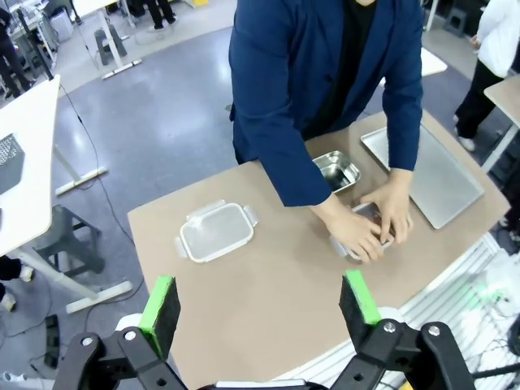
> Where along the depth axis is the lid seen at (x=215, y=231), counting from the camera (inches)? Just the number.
31.3
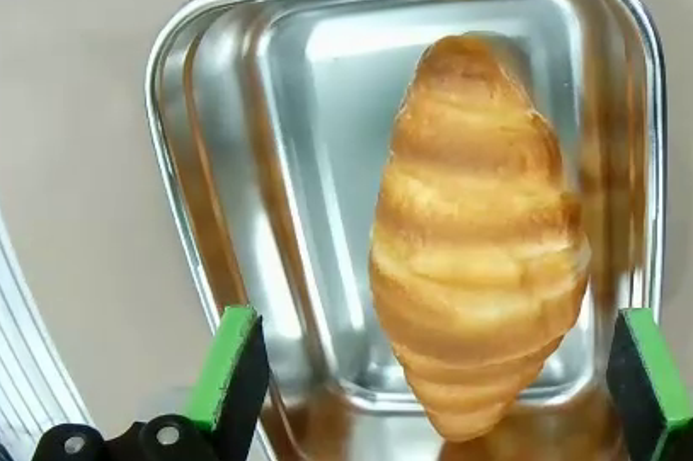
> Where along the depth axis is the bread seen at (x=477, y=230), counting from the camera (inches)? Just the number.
6.5
